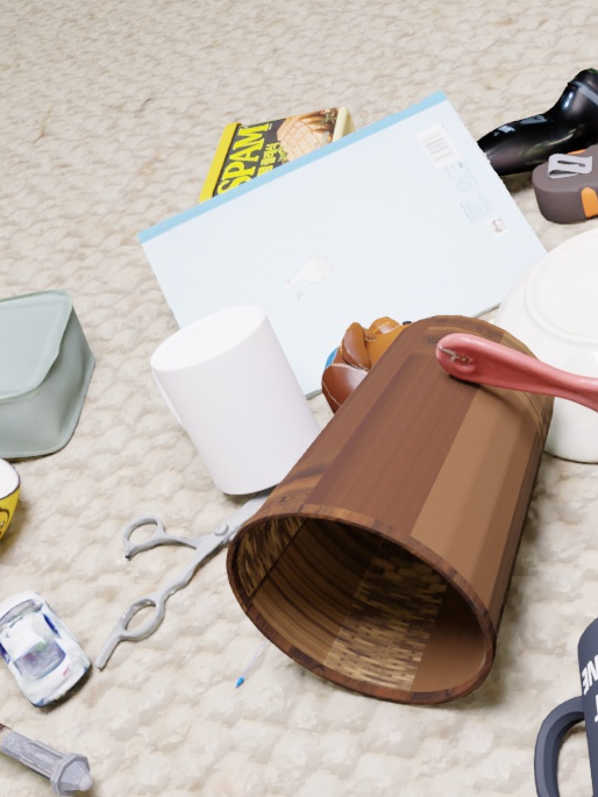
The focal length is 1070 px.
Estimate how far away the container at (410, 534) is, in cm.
54.7
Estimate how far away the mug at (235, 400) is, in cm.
66.2
